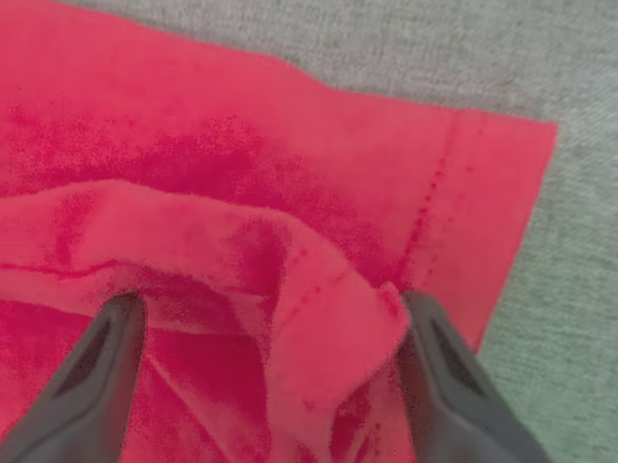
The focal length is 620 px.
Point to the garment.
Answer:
(206, 255)

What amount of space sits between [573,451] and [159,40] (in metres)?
0.12

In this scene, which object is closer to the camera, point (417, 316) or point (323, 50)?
point (417, 316)

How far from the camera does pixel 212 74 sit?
121 millimetres

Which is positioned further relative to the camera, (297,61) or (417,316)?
(297,61)

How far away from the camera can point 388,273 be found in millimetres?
118

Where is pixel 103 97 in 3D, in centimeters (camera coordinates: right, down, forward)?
(-4.2, -2.7, 12.2)

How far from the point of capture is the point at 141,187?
0.373ft

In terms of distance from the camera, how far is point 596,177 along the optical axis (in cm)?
12.5

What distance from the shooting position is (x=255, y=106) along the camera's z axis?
0.12m

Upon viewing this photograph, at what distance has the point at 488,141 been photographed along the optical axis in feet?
0.39

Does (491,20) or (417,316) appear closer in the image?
(417,316)

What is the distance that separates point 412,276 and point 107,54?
0.07 meters

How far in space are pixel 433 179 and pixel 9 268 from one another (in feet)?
0.27

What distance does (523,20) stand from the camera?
0.12 meters

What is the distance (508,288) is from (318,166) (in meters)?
0.05

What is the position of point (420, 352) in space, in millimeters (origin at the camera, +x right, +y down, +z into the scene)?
(16, 17, 91)

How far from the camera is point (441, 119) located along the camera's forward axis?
12.0 centimetres
